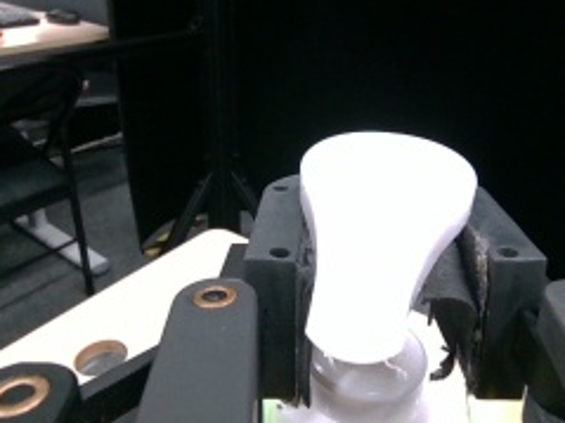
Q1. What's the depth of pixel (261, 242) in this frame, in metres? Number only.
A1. 0.086

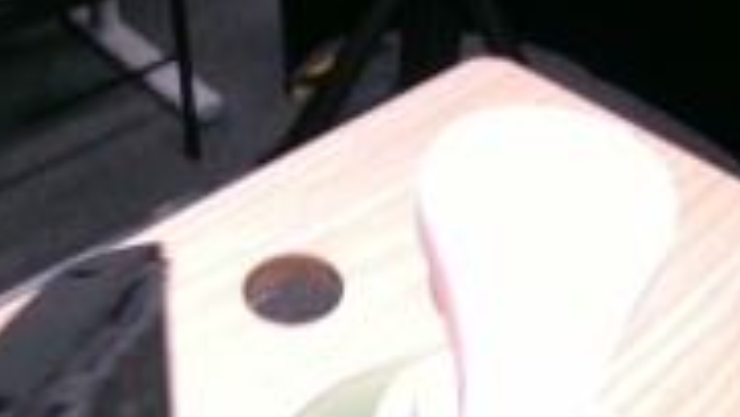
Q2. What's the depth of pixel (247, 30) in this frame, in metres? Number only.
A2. 1.893

